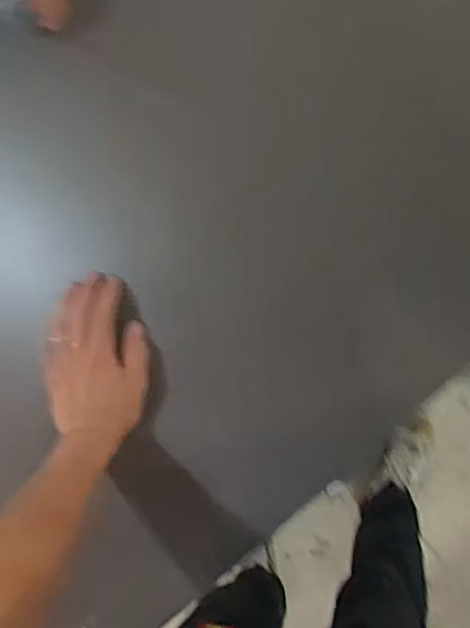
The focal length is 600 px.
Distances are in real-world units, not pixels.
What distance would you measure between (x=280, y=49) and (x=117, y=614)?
0.712 metres

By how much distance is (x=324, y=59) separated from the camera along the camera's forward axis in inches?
29.46

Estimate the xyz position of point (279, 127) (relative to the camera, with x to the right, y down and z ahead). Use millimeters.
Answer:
(60, -247, 797)

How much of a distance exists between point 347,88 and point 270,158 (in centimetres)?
13.7

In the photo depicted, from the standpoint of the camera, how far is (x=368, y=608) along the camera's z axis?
87.4 centimetres

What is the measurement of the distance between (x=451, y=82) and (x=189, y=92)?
0.353m

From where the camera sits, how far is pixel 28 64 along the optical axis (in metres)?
0.799

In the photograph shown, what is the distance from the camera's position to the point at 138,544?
0.726 meters

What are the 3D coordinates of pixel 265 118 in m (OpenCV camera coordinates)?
(0.043, -0.260, 0.803)

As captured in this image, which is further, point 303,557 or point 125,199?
point 303,557

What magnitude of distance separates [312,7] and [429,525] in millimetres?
1101

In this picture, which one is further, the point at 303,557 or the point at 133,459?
the point at 303,557

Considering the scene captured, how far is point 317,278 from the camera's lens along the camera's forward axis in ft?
2.595

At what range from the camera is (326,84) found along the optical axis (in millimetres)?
752

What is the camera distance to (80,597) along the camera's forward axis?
0.709 metres

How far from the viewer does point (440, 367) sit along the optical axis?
2.163ft

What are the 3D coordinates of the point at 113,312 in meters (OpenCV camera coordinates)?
(-0.125, -0.001, 0.640)

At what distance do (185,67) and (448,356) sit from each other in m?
0.511

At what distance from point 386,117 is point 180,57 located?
0.295 m

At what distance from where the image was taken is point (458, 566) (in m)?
1.312

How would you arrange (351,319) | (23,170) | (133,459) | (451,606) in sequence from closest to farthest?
(133,459) → (351,319) → (23,170) → (451,606)

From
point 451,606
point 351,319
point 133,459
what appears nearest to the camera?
point 133,459

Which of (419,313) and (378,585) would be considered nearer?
(419,313)
